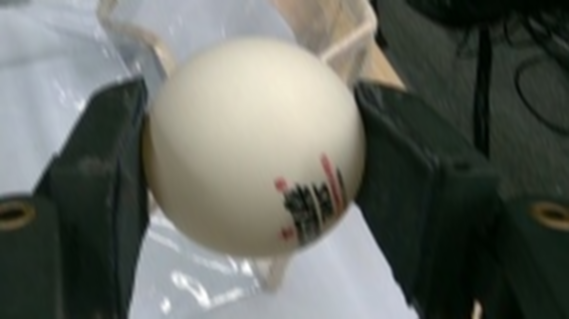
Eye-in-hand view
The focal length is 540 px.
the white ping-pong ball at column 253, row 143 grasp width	3.6 centimetres.
